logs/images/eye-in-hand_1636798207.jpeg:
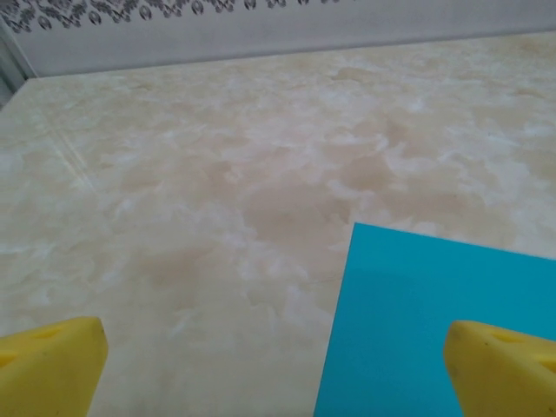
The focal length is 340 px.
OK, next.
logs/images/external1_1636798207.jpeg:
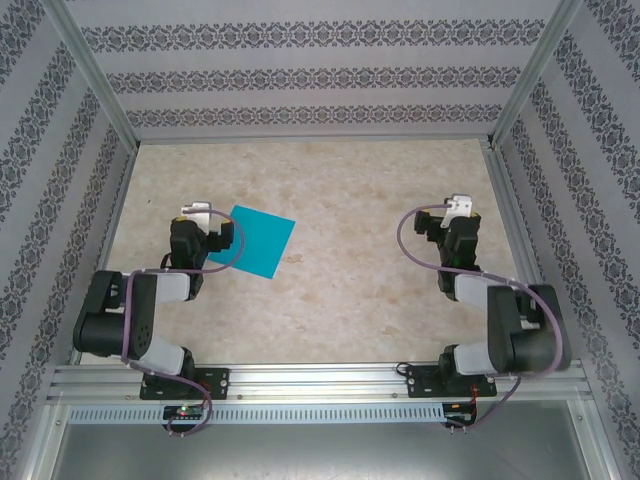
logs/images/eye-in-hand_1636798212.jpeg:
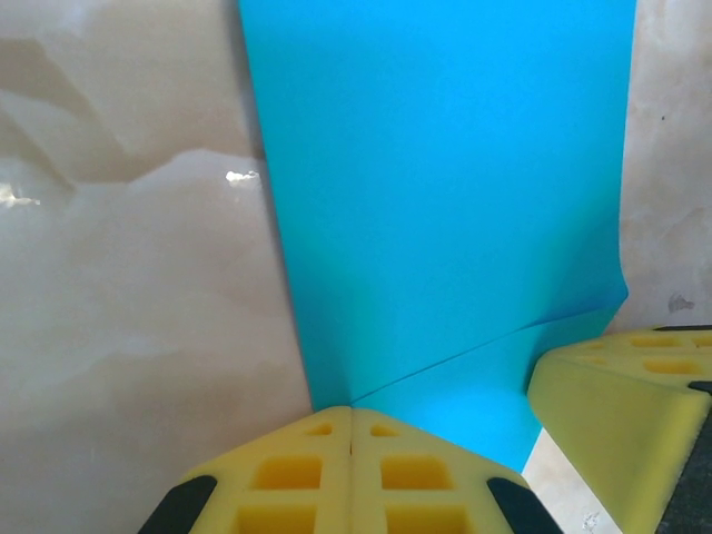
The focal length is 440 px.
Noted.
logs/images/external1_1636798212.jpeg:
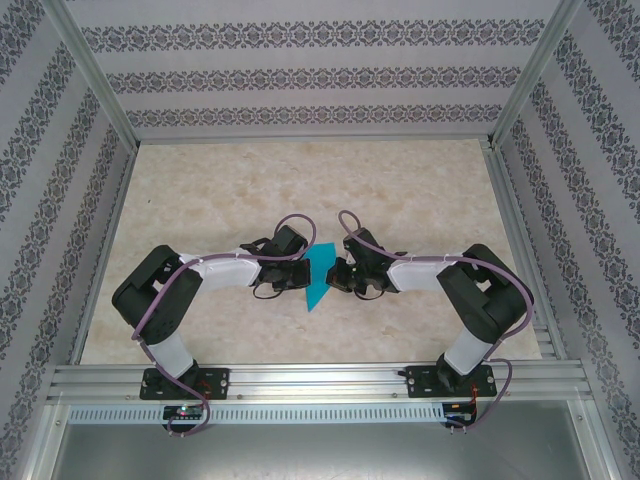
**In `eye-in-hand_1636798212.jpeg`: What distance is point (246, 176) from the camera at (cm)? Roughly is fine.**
The camera is 7 cm from point (246, 176).

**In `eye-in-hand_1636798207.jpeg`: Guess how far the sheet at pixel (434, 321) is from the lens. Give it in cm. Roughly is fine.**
Approximately 17 cm.

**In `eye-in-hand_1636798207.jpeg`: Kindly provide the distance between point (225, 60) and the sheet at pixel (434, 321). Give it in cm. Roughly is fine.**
My estimate is 37 cm.

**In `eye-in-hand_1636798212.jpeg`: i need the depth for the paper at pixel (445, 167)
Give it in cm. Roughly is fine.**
I'd estimate 9 cm.

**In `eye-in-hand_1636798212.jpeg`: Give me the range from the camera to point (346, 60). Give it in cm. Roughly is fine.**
It's about 8 cm away.

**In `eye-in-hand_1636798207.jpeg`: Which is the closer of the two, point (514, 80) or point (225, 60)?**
Point (514, 80).

